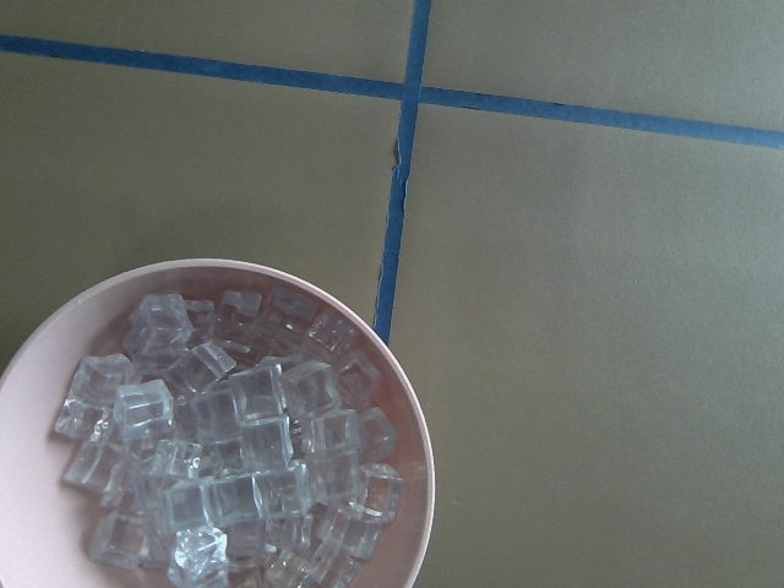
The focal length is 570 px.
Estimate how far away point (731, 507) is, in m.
0.35
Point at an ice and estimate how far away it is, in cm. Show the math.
Position in the image: (118, 544)
Endpoints: (93, 534), (147, 546)
Apparent size = √((147 − 93)² + (546 − 534)²) = 55 px
Real size ≈ 2.9 cm
Depth = focal length × real size / apparent size = 570 × 2.9 / 55 = 30.1 cm
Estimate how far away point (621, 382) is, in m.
0.35
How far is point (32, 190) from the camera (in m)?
0.34
